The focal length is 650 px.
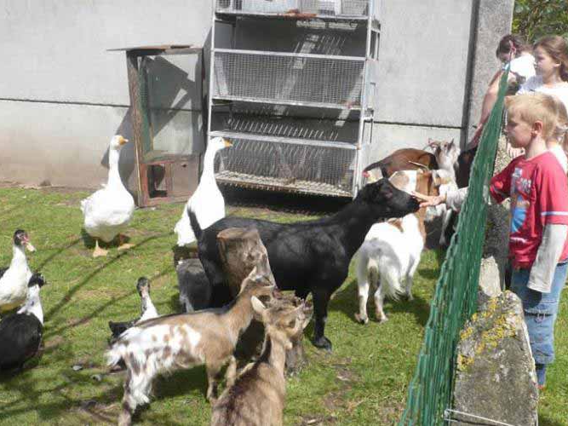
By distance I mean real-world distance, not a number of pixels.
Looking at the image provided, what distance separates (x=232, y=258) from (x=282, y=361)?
1.10m

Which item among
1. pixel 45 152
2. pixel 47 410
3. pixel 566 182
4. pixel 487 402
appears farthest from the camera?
pixel 45 152

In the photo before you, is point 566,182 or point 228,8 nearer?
point 566,182

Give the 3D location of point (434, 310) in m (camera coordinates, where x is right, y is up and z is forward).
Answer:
(0.43, -0.28, 1.84)

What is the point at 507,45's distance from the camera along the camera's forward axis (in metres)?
6.58

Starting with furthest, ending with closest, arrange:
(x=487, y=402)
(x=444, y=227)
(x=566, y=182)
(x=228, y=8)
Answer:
(x=228, y=8) > (x=444, y=227) > (x=566, y=182) > (x=487, y=402)

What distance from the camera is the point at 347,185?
30.1ft

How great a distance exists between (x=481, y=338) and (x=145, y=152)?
800 cm

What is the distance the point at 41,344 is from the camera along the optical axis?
5212 millimetres

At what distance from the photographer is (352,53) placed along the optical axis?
368 inches

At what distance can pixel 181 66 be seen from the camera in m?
9.97

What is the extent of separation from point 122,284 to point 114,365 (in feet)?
7.95

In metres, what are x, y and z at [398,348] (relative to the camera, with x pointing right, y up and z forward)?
(0.93, -1.11, 5.34)

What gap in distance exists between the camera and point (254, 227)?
5110 mm

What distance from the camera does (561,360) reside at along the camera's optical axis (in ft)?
16.3

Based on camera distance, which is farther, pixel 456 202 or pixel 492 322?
pixel 456 202

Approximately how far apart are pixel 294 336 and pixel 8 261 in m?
4.51

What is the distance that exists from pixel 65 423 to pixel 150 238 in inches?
159

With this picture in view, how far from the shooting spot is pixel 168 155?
10.0 m

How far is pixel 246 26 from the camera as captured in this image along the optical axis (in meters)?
9.68

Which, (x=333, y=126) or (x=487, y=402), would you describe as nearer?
(x=487, y=402)

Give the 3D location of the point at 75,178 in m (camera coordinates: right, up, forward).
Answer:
(-3.40, 0.56, 10.79)

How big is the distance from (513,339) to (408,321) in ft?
11.8
